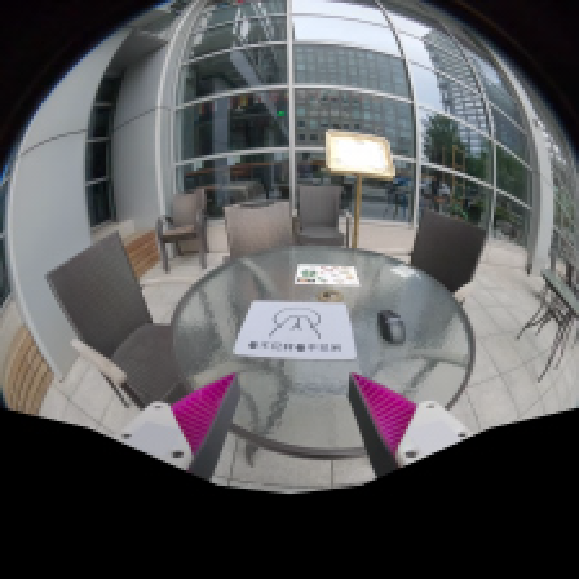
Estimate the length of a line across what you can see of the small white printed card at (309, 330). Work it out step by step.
Real span: about 26.7 cm
Opposite edges: (242, 328), (350, 332)
Apparent span = sqrt((350 - 242)^2 + (332 - 328)^2) = 108 px
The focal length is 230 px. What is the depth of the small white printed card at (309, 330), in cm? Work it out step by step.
Depth = focal length * real span / apparent span = 230 * 26.7 / 108 = 56.9 cm
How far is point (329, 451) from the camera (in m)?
0.285
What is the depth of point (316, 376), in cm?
42.4
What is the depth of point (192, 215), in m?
2.817
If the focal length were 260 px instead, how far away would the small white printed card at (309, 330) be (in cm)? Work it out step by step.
Depth = focal length * real span / apparent span = 260 * 26.7 / 108 = 64.3 cm
